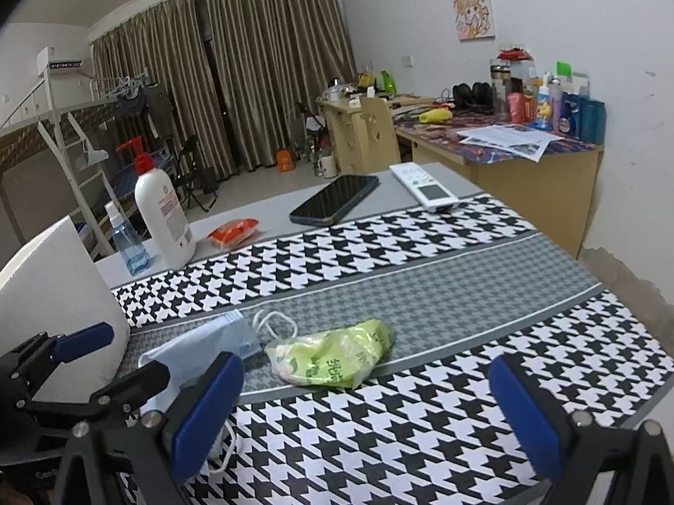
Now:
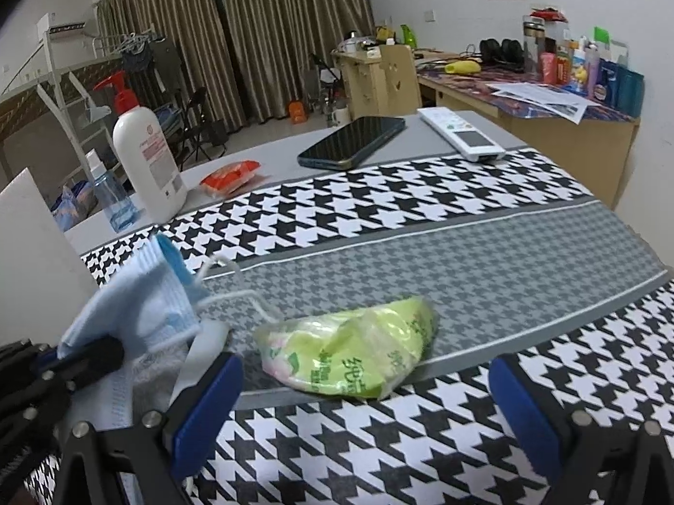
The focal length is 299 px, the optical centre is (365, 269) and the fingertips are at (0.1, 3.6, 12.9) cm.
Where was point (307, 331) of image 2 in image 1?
[303, 342]
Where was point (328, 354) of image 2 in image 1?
[317, 357]
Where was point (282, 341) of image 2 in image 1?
[285, 350]
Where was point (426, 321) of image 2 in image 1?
[384, 335]
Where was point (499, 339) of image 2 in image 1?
[440, 346]
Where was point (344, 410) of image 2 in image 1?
[329, 397]
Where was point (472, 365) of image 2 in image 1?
[419, 364]
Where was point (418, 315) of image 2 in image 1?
[378, 330]
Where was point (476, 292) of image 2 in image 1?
[425, 314]
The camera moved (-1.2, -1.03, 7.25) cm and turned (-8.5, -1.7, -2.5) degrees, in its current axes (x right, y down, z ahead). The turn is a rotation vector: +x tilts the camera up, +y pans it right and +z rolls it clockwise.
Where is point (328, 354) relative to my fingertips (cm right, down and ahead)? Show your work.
Same point in image 1: (317, 357)
Lens distortion: small
Without the rotation = (317, 357) rotated by (8.5, 1.7, 2.5) degrees = (325, 308)
Disparity in y = 308 - 354 = -46 px
Pixels from centre = 308 - 269 = 39 px
Depth = (focal length * move down - pixels from centre * move ahead) / disparity = (299 * (-1.03) - 39 * 7.25) / (-46) = (-307.97 - 282.75) / (-46) = -590.72 / (-46) = 12.8 cm
Right of the camera = (x - centre x) * depth / focal length = (328 - 365) * 12.8 / 299 = -1.6 cm
Down from the camera = (y - centre y) * depth / focal length = (354 - 269) * 12.8 / 299 = 3.6 cm
Offset = (right, down, depth) - fingertips = (-1.6, 3.6, 12.8) - (0.1, 3.6, 12.9) = (-1.7, 0.0, -0.1) cm
Between the fingers? yes
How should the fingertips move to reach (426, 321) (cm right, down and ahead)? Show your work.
Same point in image 1: (384, 335)
Lens distortion: small
Without the rotation = (384, 335) rotated by (8.5, 1.7, 2.5) degrees = (391, 291)
Disparity in x = 391 - 426 = -35 px
Pixels from centre = 391 - 365 = 26 px
Depth = (focal length * move right - pixels from centre * move ahead) / disparity = (299 * (-1.2) - 26 * 7.25) / (-35) = (-358.8 - 188.5) / (-35) = -547.3 / (-35) = 15.6 cm
Right of the camera = (x - centre x) * depth / focal length = (426 - 365) * 15.6 / 299 = 3.2 cm
Down from the camera = (y - centre y) * depth / focal length = (321 - 269) * 15.6 / 299 = 2.7 cm
Offset = (right, down, depth) - fingertips = (3.2, 2.7, 15.6) - (0.1, 3.6, 12.9) = (3.1, -0.9, 2.7) cm
Between the fingers? no
